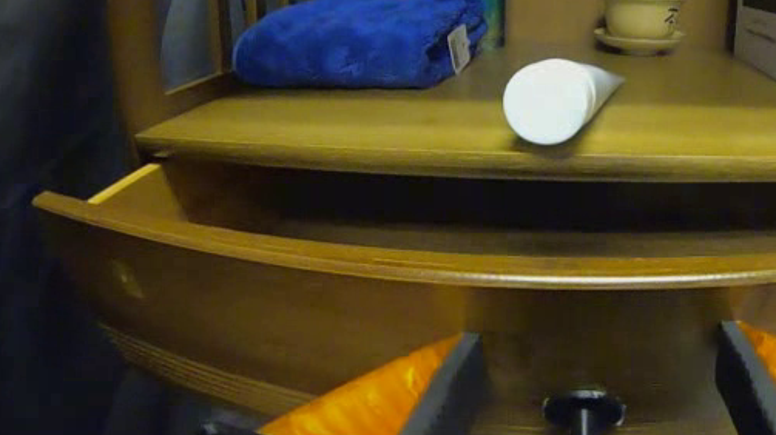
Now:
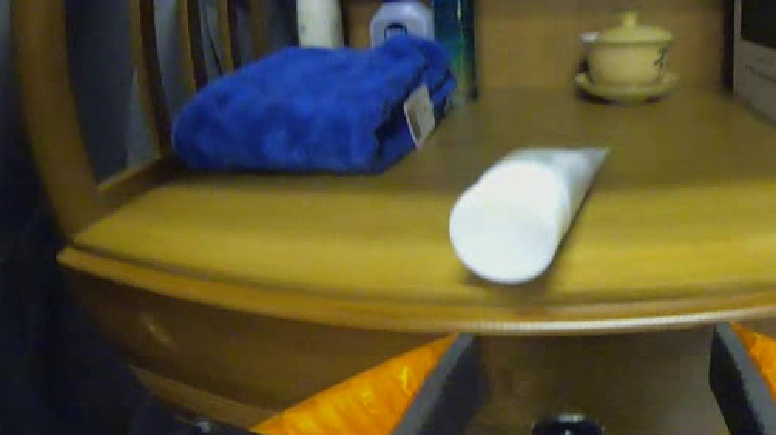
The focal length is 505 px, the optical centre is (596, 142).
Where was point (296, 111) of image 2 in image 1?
[358, 32]
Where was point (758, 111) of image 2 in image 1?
[755, 67]
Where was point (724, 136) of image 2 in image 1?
[724, 84]
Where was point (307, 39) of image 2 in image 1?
out of view
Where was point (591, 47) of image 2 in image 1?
[610, 3]
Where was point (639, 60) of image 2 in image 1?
[651, 16]
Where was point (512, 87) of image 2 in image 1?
[536, 38]
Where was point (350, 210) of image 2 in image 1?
[404, 110]
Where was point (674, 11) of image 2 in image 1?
out of view
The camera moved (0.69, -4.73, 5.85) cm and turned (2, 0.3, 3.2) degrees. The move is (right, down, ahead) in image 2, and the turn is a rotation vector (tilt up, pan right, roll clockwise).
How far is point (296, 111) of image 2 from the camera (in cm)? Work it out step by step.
Match in image 1: (358, 32)
Lens distortion: too large to triangulate
Estimated depth ≈ 28.2 cm
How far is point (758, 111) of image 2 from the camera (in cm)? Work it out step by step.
Match in image 1: (755, 67)
Lens distortion: too large to triangulate
Estimated depth ≈ 43.4 cm
